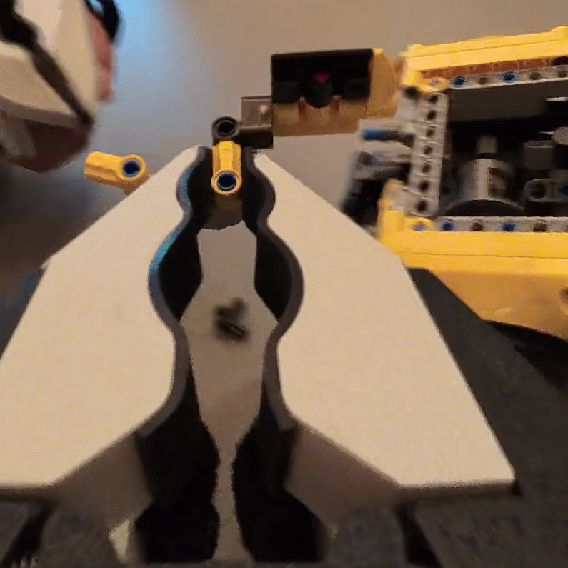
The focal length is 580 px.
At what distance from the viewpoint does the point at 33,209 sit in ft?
1.08

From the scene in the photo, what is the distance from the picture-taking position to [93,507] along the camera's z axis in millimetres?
68

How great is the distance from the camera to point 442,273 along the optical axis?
16.3 centimetres

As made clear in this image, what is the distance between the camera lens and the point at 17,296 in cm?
8.7

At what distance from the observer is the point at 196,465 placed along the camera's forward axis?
0.21 meters

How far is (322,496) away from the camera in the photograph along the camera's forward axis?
7.5 centimetres

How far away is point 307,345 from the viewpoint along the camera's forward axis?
3.28 inches
